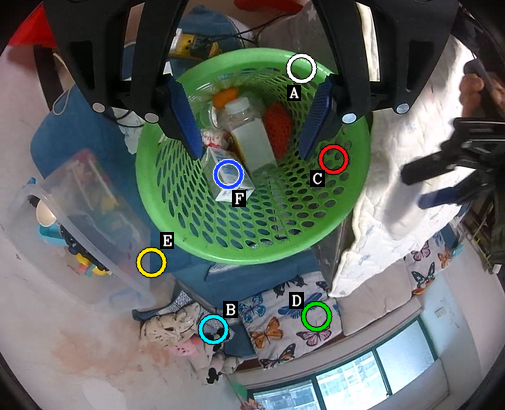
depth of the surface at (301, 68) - 136 mm
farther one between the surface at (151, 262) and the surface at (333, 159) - The surface at (151, 262)
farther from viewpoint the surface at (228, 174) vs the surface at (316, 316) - The surface at (316, 316)
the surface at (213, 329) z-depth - 949 mm
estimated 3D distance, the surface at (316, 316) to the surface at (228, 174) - 1014 mm
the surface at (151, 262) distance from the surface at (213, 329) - 588 mm
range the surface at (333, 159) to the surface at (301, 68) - 149 mm
